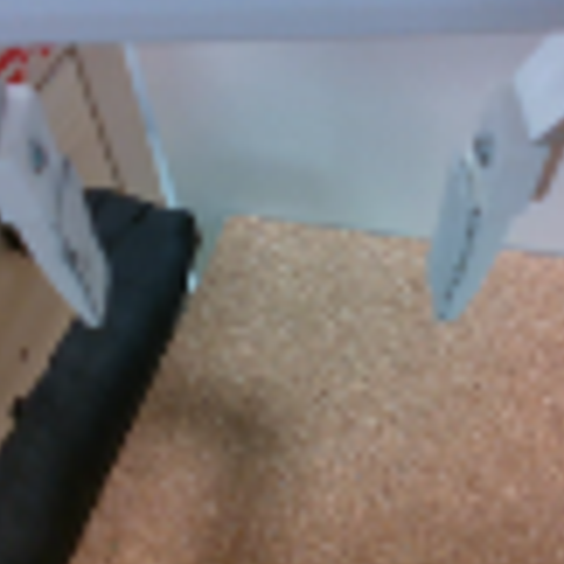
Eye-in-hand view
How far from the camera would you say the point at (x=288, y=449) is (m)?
0.381 m
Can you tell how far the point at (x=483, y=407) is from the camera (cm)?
38.9 cm
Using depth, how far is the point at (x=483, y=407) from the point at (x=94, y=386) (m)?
0.230 m
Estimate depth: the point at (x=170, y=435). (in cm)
39.2 cm
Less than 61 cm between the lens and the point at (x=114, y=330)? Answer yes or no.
Yes
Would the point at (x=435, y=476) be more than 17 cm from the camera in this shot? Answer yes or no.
Yes
